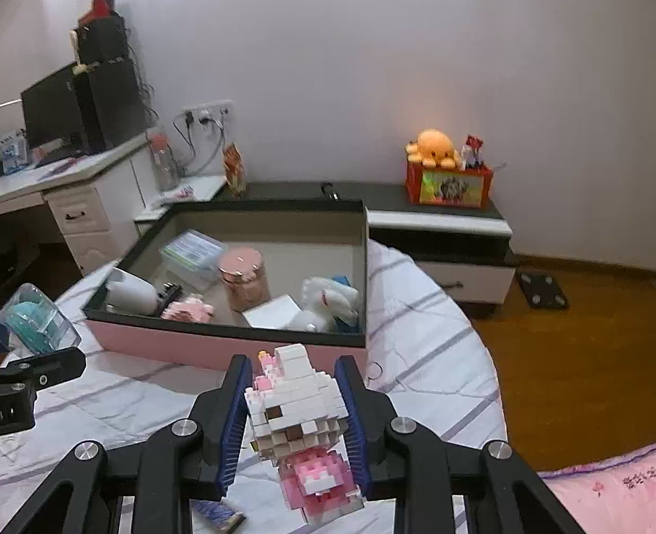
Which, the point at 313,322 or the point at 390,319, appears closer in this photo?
the point at 313,322

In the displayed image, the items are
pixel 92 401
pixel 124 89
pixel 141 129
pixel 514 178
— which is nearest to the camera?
pixel 92 401

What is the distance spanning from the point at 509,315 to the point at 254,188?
124.2 cm

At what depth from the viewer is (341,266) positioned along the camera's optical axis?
0.398m

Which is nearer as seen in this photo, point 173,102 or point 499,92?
point 499,92

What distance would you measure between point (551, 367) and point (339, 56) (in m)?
1.462

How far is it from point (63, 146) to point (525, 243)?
2.468 meters

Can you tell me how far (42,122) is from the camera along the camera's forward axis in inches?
42.68

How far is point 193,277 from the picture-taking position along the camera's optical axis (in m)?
0.353

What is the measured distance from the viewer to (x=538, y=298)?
1339 millimetres

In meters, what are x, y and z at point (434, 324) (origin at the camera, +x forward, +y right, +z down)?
(0.317, 0.108, 0.056)

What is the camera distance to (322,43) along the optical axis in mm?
1082

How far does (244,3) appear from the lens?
97.4cm

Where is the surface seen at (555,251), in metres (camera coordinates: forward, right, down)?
(1.512, 1.268, -0.100)

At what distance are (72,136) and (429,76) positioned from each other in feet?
5.504

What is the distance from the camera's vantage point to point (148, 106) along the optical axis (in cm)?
123.2

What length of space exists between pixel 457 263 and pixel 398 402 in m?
1.003

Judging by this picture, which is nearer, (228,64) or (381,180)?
(228,64)

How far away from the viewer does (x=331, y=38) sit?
106.7 cm

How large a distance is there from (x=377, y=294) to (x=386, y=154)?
1.127m

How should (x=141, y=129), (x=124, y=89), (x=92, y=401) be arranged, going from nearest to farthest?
(x=92, y=401) < (x=124, y=89) < (x=141, y=129)

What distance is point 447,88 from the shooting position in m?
1.142

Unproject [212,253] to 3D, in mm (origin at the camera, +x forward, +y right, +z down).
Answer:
(366, -133, -16)
